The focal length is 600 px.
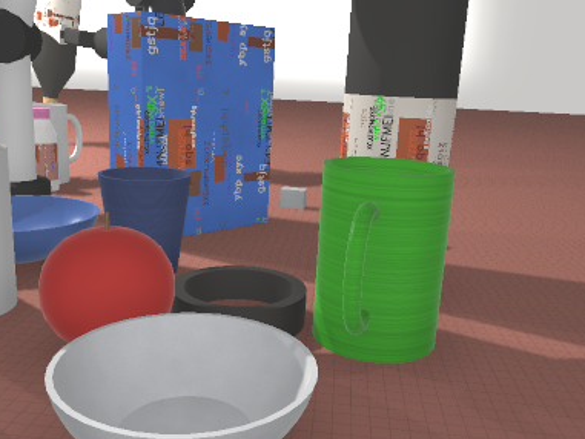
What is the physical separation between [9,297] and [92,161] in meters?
0.733

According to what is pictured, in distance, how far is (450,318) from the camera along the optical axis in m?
0.442

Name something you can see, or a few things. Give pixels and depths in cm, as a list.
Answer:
- box (195, 109): 60.4 cm
- mug (389, 260): 35.0 cm
- bottle (406, 36): 43.2 cm

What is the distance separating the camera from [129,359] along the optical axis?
0.305 m

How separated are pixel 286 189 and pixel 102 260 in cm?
47.3

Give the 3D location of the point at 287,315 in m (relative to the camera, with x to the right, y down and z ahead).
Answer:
(-0.003, 0.062, 0.386)

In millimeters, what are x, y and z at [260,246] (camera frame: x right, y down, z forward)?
(-32, 27, 605)

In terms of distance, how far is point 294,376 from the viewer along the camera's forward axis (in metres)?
0.287

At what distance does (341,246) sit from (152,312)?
0.117 metres

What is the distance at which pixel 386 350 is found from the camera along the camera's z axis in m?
0.363

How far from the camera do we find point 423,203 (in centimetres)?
34.6

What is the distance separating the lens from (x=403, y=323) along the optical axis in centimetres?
36.0

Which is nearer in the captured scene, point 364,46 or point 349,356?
point 349,356

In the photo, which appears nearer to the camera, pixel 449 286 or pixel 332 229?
pixel 332 229

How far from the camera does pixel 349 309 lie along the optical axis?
0.325m

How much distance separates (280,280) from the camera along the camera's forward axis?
0.440m

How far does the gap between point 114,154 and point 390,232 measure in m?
0.361
